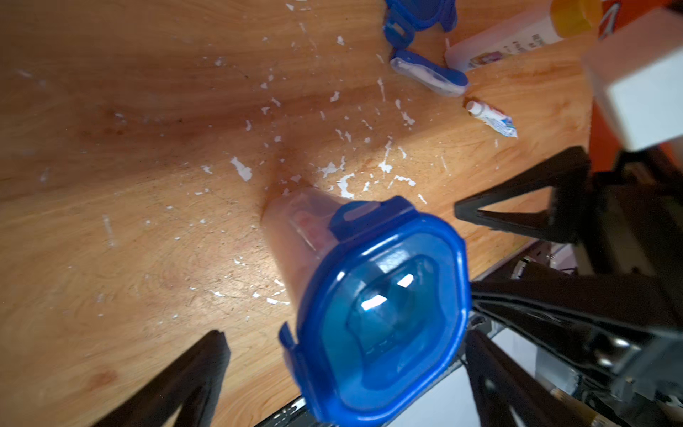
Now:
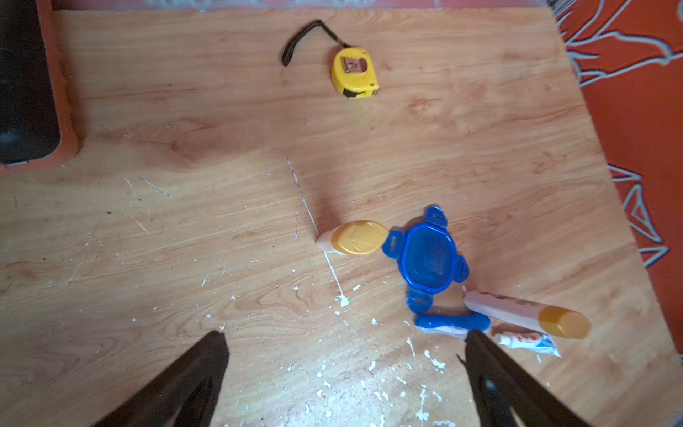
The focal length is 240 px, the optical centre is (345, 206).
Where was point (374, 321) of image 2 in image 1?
[340, 40]
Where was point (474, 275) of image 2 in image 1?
[460, 28]
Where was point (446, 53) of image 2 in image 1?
out of view
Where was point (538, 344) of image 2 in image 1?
[503, 119]
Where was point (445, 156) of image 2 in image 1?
out of view
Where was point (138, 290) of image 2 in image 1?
out of view
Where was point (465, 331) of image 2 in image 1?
[442, 84]
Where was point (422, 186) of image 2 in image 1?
out of view
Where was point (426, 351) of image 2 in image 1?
[397, 101]
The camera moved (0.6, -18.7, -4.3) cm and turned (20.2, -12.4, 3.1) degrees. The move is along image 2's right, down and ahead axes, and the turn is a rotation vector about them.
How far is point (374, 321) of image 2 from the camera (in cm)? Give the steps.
Same point in image 1: (340, 40)
Lens distortion: small, but non-square pixels can throw off triangulation
Depth by eye ≈ 28.7 cm
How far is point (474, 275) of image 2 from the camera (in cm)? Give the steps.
Same point in image 1: (460, 28)
Lens distortion: small, but non-square pixels can throw off triangulation
Depth by eye ≈ 33.4 cm
